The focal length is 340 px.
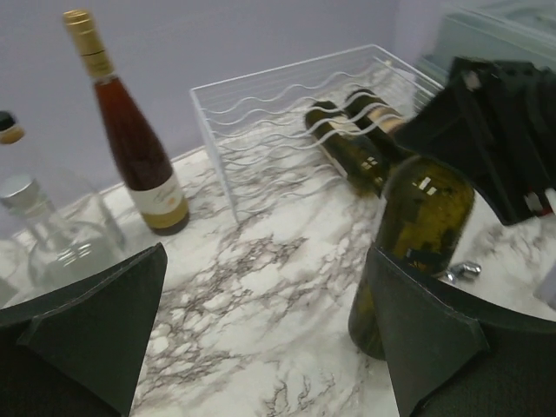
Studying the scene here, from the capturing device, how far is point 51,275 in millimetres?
342

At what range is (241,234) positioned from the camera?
21.72 inches

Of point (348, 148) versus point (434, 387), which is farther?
point (348, 148)

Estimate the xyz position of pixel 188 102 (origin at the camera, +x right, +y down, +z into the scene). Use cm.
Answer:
(-18.2, -21.7, 66.5)

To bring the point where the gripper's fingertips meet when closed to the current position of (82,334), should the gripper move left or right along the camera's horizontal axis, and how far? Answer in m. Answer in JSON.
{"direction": "left", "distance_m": 0.044}

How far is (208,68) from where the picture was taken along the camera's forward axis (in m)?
0.649

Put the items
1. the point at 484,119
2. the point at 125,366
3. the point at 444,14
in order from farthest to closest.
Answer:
1. the point at 444,14
2. the point at 484,119
3. the point at 125,366

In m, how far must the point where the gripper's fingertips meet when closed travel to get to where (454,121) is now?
0.171

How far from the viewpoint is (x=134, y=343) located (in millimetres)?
118

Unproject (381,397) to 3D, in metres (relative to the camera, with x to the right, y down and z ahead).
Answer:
(0.112, 0.205, 0.374)

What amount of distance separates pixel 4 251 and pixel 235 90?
0.480 meters

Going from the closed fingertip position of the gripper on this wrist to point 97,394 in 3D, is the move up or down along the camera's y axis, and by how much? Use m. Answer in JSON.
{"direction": "down", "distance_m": 0.032}

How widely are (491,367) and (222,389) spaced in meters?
0.389

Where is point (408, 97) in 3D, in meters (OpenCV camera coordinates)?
(0.293, -0.264, 0.777)

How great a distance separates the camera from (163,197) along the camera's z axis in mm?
505

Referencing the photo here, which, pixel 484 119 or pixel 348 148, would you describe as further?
pixel 348 148

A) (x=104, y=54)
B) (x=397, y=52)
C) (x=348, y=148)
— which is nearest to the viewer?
(x=104, y=54)

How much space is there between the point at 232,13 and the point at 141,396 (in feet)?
2.041

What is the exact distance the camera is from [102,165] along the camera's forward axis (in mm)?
636

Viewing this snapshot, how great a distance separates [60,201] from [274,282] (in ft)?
0.969

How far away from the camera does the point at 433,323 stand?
8.6 cm

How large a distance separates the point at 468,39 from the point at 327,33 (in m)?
0.313

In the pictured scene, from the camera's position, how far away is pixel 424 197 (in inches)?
10.55

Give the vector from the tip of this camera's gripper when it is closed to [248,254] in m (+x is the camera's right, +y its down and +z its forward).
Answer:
(-0.042, 0.045, 0.375)

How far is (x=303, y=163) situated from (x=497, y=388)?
614 millimetres

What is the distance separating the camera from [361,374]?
1.286 ft

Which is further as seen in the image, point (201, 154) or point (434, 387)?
point (201, 154)
